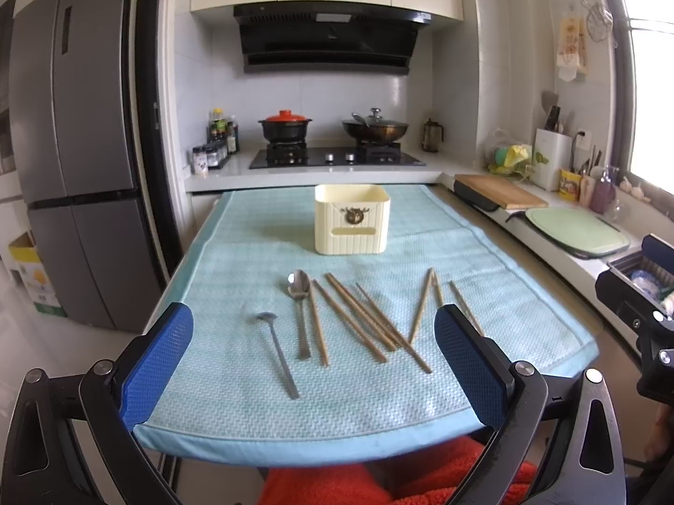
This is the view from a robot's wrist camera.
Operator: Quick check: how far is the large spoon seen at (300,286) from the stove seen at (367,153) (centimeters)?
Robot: 91.2 centimeters
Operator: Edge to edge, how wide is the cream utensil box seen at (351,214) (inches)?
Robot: 6.2 inches
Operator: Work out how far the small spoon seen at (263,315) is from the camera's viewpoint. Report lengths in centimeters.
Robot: 46.2 centimeters
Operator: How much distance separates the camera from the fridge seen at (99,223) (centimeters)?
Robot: 100.5 centimeters
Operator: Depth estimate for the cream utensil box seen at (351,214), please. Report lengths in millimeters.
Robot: 594 millimeters
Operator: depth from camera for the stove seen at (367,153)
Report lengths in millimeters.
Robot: 1271 millimeters
